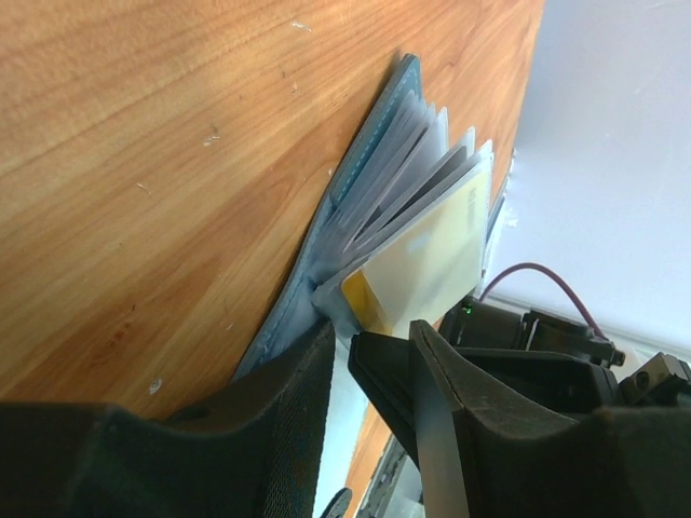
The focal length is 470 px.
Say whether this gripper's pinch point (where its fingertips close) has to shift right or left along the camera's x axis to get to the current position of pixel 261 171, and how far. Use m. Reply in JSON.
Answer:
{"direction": "left", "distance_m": 0.023}

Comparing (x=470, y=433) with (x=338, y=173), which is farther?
(x=338, y=173)

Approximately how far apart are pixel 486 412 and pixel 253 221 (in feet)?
0.195

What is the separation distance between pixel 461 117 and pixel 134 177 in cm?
22.5

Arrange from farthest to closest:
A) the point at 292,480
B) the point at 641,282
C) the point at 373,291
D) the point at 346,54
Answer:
the point at 641,282 → the point at 373,291 → the point at 346,54 → the point at 292,480

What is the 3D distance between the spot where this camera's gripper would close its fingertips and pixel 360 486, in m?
0.182

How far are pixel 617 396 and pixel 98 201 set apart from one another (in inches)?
6.35

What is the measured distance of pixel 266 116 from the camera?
0.306 feet

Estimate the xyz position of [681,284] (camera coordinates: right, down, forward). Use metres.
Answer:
(0.508, 0.038, 0.675)

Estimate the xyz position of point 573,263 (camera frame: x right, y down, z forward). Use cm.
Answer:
(37.1, 0.8, 73.7)

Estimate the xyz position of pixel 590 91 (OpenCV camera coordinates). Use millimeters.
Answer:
(309, -212, 572)

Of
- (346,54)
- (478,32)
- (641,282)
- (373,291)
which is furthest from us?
(641,282)

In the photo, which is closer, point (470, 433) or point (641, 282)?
point (470, 433)

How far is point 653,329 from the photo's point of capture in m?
0.745

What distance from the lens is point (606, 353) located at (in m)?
0.374

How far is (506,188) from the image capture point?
0.706m

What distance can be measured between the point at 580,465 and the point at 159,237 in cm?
6.6

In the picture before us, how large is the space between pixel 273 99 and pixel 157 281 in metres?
0.042

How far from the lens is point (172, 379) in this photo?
0.089m

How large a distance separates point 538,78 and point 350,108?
559 mm

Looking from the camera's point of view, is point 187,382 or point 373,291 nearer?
point 187,382

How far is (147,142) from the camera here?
0.225ft

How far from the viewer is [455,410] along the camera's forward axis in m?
0.074

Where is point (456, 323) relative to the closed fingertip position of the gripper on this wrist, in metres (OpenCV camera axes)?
(0.101, 0.042, 0.296)

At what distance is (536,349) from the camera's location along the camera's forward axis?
41.3cm

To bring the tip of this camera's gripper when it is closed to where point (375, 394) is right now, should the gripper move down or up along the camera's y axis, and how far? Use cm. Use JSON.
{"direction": "down", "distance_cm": 2.3}

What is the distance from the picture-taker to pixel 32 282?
0.193 ft
